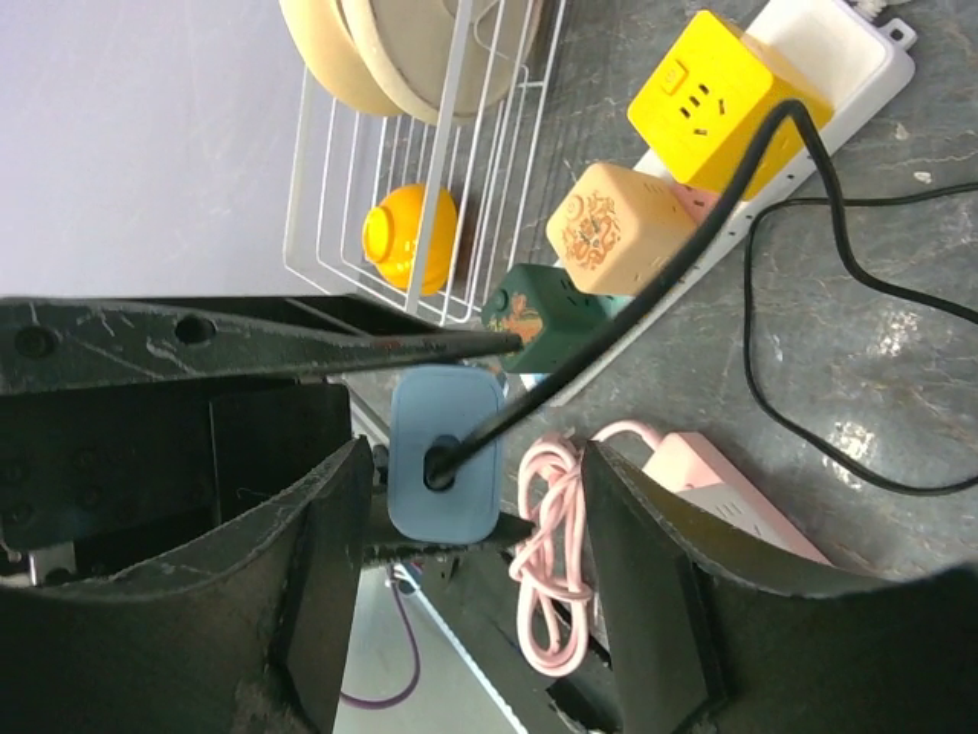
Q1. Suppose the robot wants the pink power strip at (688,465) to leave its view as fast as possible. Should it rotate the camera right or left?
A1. left

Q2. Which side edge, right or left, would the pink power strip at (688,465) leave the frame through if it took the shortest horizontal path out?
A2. right

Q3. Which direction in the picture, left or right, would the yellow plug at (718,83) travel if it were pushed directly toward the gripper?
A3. left

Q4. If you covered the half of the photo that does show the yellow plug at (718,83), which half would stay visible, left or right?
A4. left

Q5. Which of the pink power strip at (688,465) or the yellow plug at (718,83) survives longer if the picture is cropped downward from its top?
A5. the pink power strip

